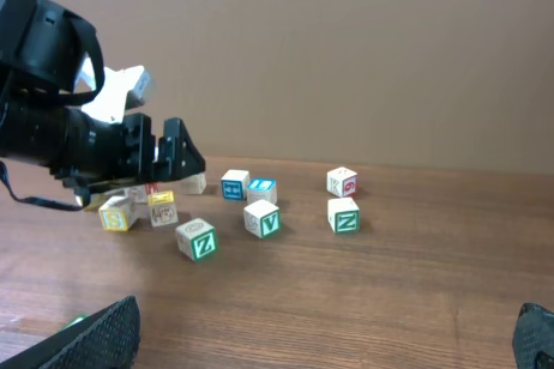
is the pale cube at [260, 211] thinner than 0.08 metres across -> yes
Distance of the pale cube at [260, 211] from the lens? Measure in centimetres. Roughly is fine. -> approximately 44 centimetres
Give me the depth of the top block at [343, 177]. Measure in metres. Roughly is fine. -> approximately 0.53 metres
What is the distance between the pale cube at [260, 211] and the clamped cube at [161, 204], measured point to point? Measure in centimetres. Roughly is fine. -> approximately 12 centimetres
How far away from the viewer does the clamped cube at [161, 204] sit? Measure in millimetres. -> approximately 463 millimetres
